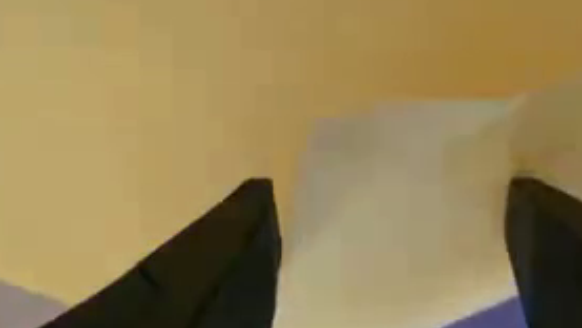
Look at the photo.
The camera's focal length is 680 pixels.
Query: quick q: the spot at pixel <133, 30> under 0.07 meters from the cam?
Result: No.
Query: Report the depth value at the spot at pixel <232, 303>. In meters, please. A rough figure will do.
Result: 0.08 meters.
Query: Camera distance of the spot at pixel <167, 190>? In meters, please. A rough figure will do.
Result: 0.17 meters.
